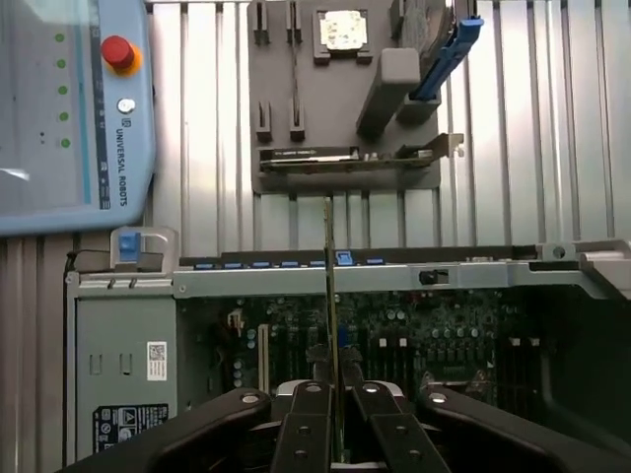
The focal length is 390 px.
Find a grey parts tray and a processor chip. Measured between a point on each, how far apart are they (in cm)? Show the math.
Grey parts tray: at (333, 89), depth: about 42.7 cm
Processor chip: at (342, 27), depth: about 41.7 cm
Difference across the image: about 6.5 cm
Depth difference = 42.7 - 41.7 = 1.0 cm
Straight-line distance = sqrt(difference across the image^2 + depth difference^2) = sqrt(6.5^2 + 1.0^2) = 6.6 cm
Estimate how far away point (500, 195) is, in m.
0.434
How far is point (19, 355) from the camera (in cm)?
41.1
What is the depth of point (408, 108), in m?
0.401
